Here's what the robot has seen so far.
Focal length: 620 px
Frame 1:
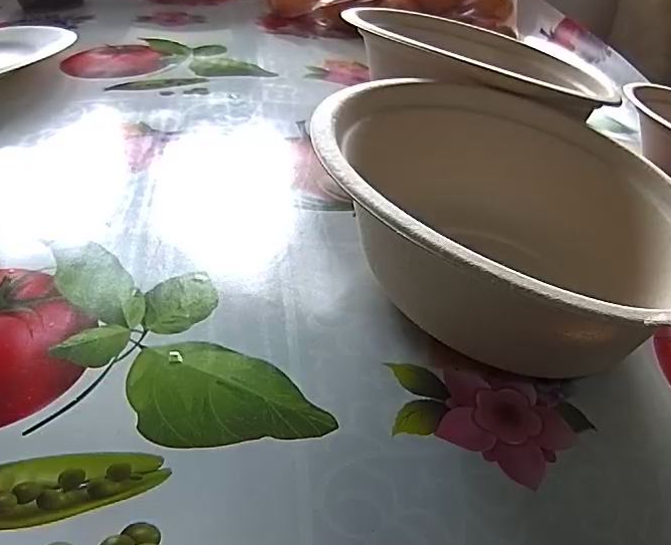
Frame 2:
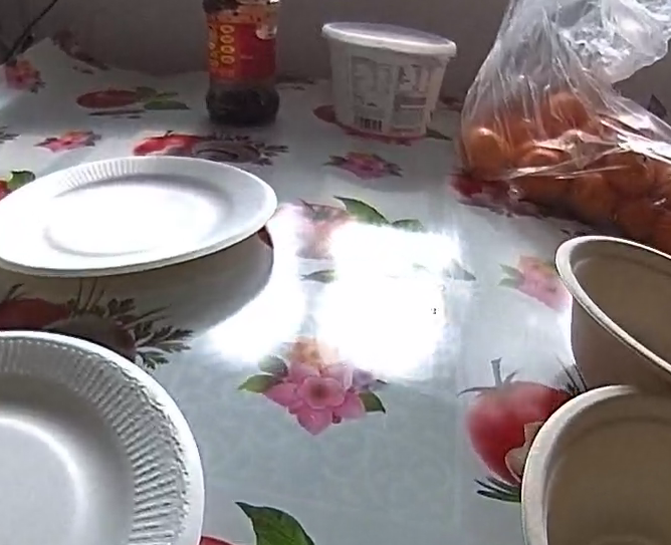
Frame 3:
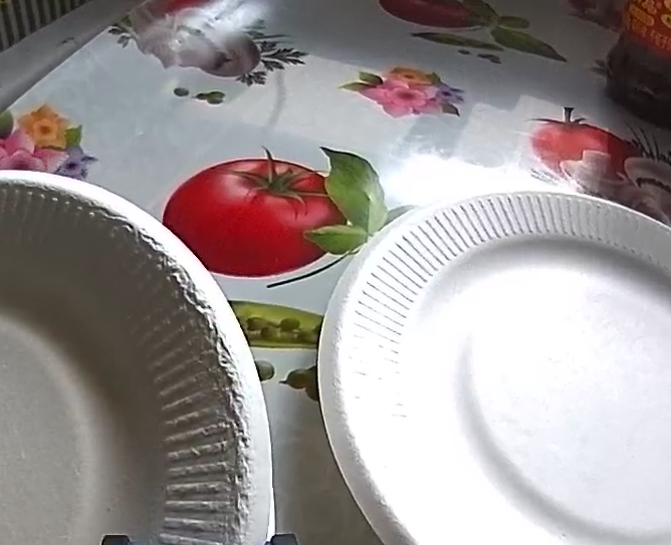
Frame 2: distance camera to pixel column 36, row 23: 0.700 metres
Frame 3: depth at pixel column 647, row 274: 0.209 metres
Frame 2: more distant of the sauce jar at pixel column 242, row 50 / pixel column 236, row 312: the sauce jar at pixel column 242, row 50
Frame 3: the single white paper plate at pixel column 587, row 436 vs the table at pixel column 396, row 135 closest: the single white paper plate
